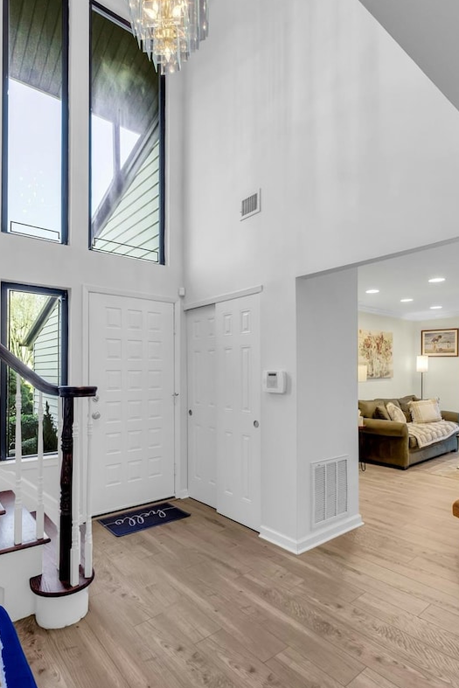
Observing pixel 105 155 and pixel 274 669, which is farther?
pixel 105 155

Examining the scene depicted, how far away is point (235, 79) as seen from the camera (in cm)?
395

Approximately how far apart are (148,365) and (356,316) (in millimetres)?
2091

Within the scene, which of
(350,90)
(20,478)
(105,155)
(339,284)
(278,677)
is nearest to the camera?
(278,677)

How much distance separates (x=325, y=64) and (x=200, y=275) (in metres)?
2.02

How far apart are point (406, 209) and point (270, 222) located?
1.19 meters

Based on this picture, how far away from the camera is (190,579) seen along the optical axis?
2.56m

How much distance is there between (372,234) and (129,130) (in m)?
3.05

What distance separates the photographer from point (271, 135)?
3511 mm

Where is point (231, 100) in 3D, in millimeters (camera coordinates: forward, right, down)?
(3990, 6, -2315)

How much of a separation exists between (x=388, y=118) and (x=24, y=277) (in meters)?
2.98

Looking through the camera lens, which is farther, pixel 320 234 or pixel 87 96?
pixel 87 96

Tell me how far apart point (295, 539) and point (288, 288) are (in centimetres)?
197

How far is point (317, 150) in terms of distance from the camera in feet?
10.2

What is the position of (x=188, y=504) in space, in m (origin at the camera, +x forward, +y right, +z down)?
(4.05, -0.43, 1.69)

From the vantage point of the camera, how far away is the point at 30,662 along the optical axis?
176cm

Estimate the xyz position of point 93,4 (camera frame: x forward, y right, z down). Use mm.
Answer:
(4166, -1362, -3364)

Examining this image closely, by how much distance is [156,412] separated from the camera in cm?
415

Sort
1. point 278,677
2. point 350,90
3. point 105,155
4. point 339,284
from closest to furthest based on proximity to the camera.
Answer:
1. point 278,677
2. point 350,90
3. point 339,284
4. point 105,155

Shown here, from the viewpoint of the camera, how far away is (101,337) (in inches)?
149

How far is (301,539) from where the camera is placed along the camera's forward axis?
119 inches

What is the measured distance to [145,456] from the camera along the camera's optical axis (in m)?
4.03

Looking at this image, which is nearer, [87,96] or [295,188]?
[295,188]
